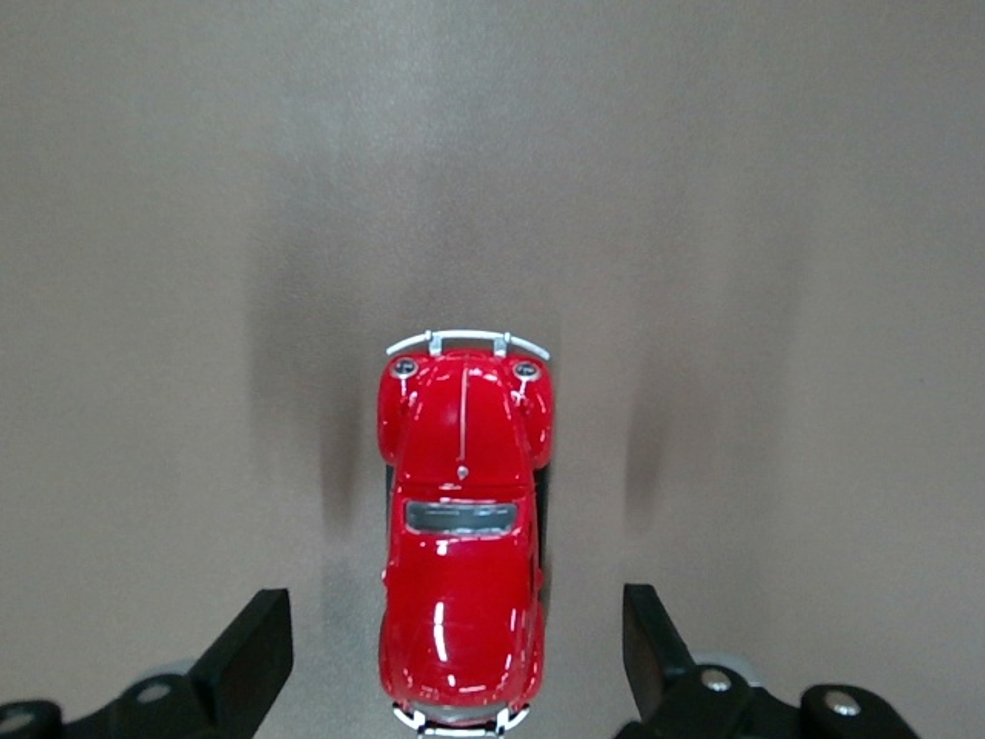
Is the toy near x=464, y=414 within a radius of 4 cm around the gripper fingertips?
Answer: Nope
